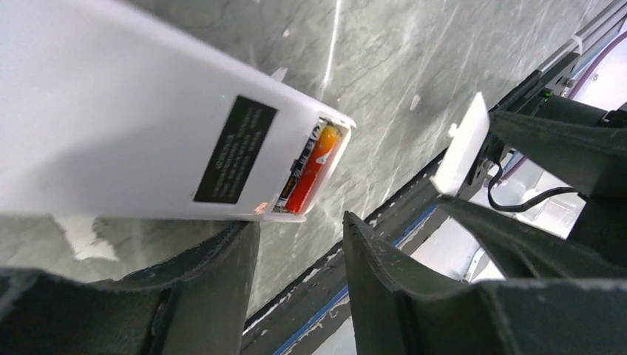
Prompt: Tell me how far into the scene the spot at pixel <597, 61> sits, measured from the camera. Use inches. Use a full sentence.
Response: The spot at pixel <597, 61> has a depth from the camera of 18.0 in.

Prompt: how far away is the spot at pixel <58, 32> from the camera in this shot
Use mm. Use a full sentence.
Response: Along the camera's viewing axis, the spot at pixel <58, 32> is 60 mm out.

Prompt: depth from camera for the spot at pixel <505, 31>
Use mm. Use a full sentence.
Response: From where the picture was taken, the spot at pixel <505, 31> is about 228 mm away.

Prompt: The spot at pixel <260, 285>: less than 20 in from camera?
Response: yes

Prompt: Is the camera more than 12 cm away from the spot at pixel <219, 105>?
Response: no

